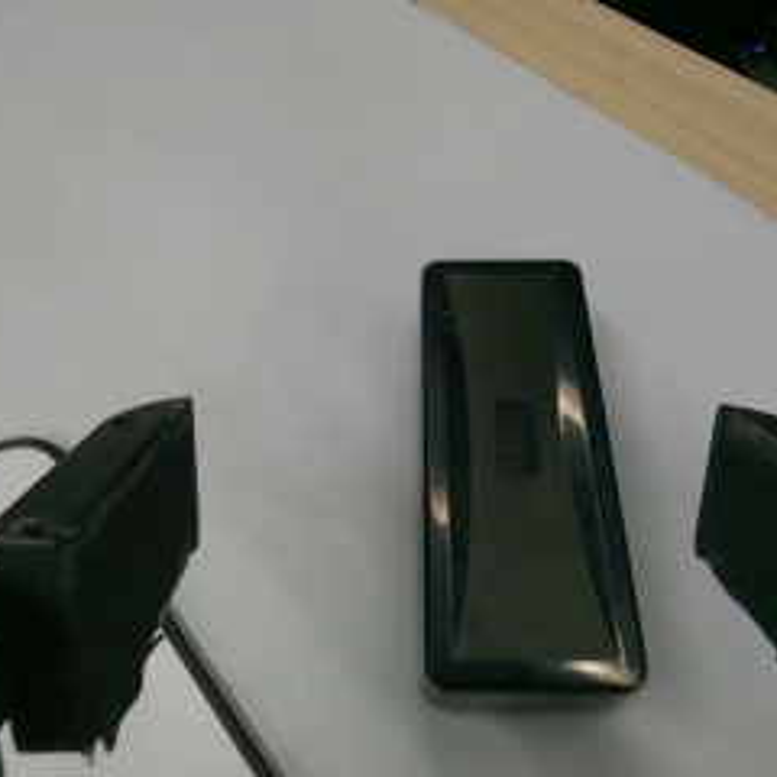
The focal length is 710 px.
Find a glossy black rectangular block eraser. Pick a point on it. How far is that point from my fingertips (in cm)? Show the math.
Where the fingertips would meet: pixel (433, 429), depth ≈ 11.2 cm
Glossy black rectangular block eraser: pixel (532, 626), depth ≈ 15.9 cm
Forward = object depth - fingertip depth = 15.9 - 11.2 = 4.7 cm
Right of the fingertips ≈ 2.6 cm
Down from the fingertips ≈ 4.7 cm
Distance = sqrt(forward^2 + right^2 + down^2) = sqrt(4.7^2 + 2.6^2 + 4.7^2) = 7.1 cm
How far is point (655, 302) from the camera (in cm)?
24.0
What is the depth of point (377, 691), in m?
0.177
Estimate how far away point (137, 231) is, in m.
0.270
